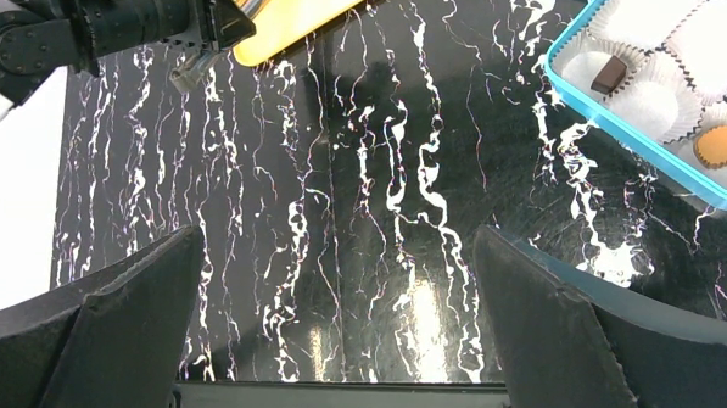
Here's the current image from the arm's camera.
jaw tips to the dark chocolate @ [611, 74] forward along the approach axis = 235 millimeters
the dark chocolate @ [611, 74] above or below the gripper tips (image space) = above
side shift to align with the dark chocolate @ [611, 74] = 227 millimeters right
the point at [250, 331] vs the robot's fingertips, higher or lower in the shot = lower
